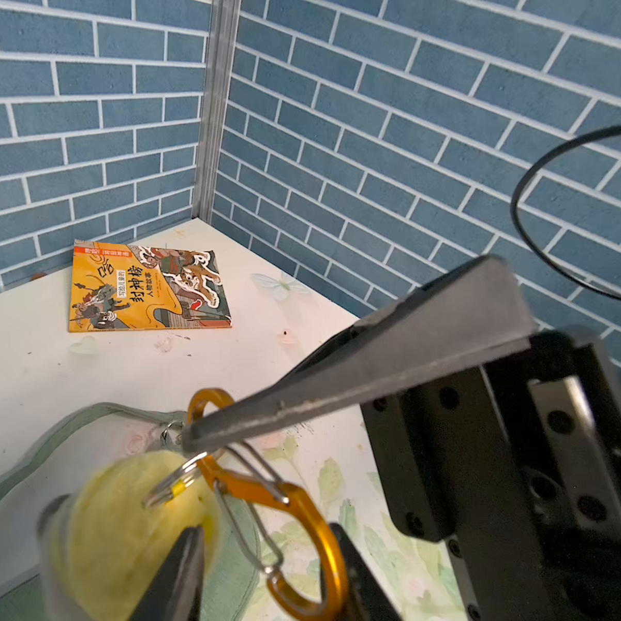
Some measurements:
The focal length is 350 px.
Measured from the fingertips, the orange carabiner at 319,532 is 2.4 cm away.
